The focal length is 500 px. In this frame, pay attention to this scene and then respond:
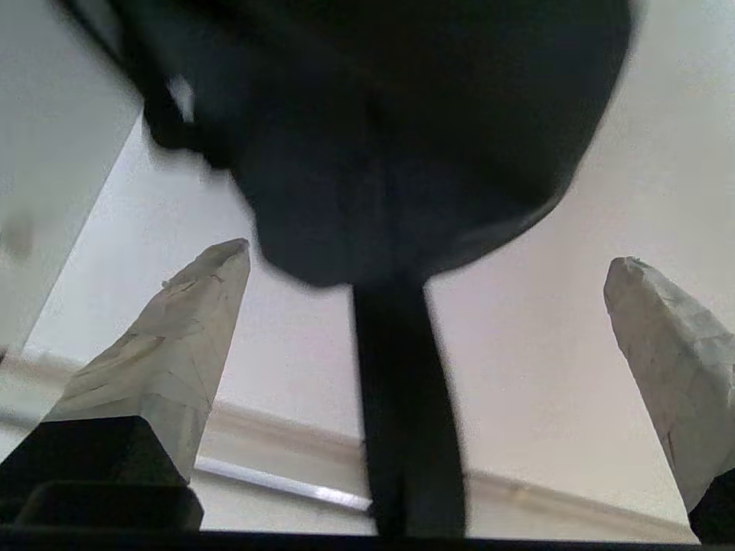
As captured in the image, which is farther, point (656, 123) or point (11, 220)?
point (656, 123)

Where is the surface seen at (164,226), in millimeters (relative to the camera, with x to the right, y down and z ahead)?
(-106, -26, 265)

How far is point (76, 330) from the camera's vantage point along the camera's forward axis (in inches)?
9.66

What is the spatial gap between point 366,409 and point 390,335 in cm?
3.9

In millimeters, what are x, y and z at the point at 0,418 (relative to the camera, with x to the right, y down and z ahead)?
(-171, 67, 234)

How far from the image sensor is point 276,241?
231mm

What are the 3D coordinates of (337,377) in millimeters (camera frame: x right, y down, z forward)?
(-15, 52, 254)

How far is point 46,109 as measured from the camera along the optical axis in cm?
20.8

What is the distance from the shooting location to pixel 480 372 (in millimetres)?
262

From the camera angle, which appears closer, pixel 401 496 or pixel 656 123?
pixel 401 496

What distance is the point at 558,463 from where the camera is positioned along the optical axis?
255mm

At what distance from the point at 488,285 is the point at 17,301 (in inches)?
9.08

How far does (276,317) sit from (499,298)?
12.3 centimetres

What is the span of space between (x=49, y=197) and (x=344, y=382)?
161mm

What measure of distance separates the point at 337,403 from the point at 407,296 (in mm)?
66

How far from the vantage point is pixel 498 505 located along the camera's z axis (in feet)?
0.809

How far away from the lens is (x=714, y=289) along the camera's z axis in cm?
29.3

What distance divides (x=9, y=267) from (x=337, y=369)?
0.152 m

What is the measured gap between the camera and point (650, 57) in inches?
13.33

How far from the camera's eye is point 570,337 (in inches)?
10.78
